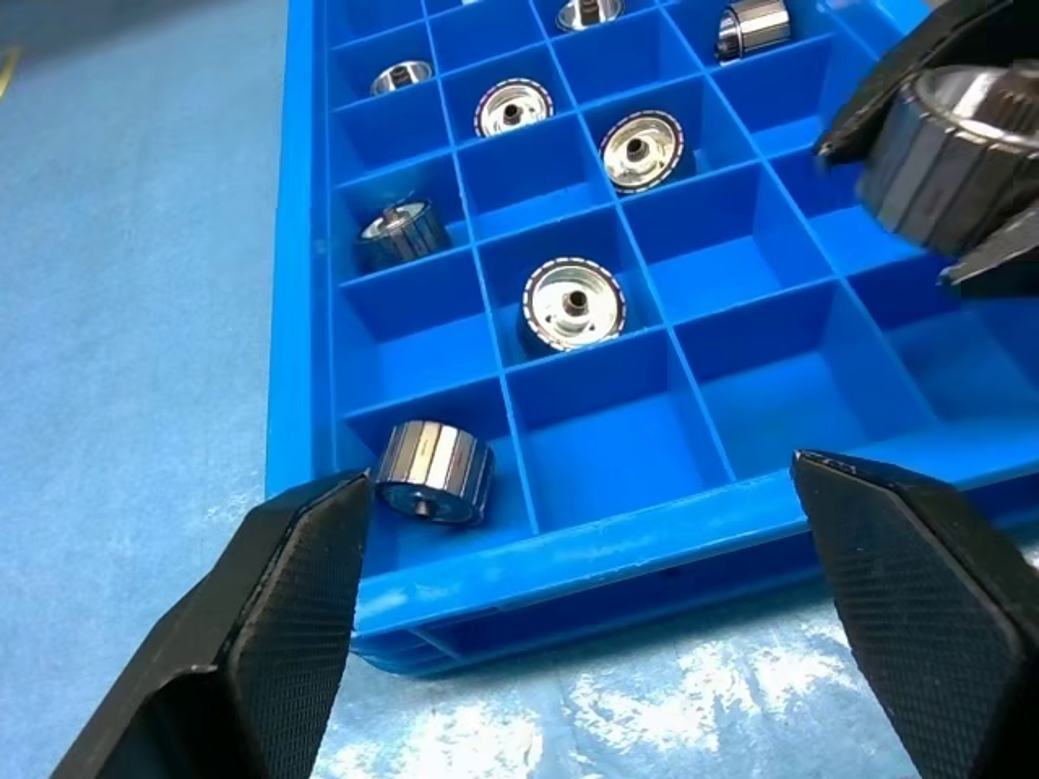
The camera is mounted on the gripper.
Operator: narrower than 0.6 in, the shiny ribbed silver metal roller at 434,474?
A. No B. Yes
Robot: A.
